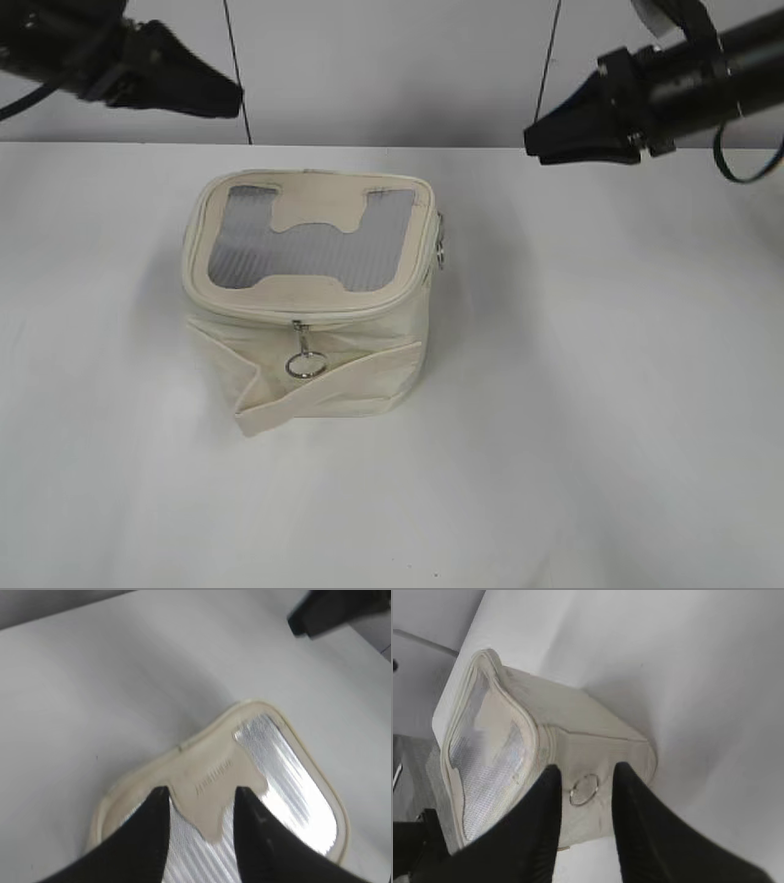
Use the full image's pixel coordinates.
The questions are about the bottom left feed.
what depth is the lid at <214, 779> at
About 21.3 cm
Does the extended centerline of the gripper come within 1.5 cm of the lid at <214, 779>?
No
